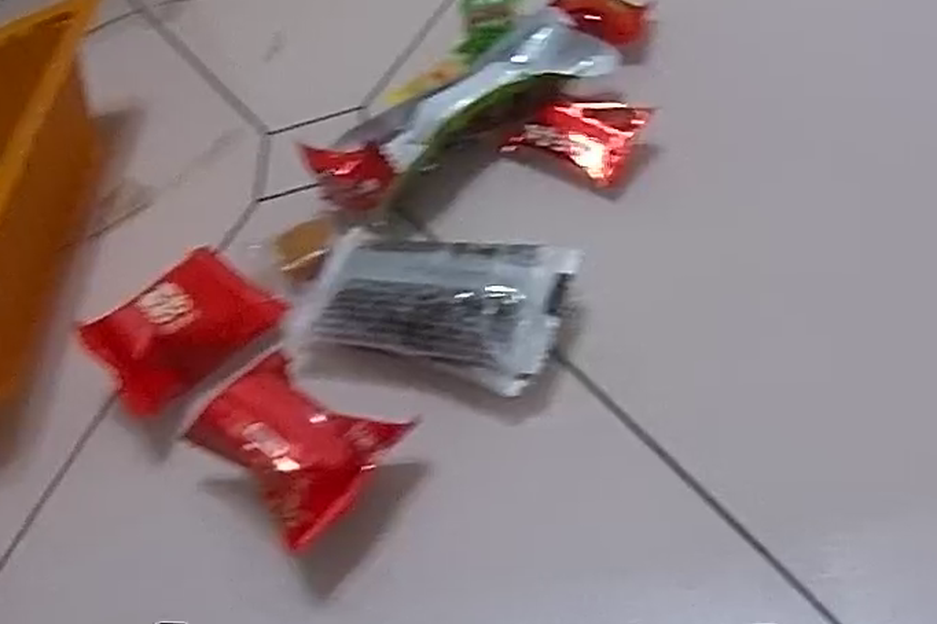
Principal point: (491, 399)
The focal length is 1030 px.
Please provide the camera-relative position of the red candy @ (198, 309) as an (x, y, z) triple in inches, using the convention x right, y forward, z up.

-3.6, 13.4, 1.1

